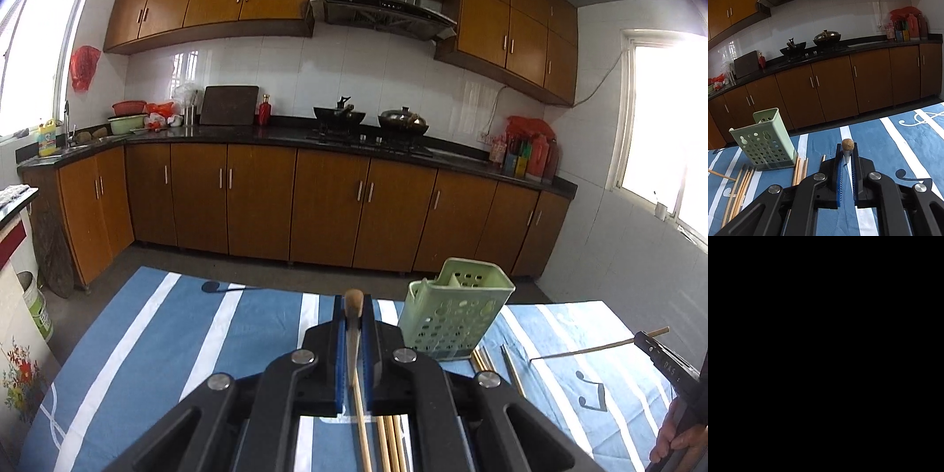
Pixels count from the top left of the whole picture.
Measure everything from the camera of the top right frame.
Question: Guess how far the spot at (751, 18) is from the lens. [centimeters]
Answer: 131.1

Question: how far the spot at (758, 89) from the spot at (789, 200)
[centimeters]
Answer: 157.9

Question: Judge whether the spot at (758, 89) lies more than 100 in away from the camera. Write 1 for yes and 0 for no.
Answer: 0

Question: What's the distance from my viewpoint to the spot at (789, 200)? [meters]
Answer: 0.070

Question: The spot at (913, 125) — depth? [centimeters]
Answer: 37.8

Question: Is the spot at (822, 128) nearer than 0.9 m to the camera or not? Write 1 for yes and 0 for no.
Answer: 0

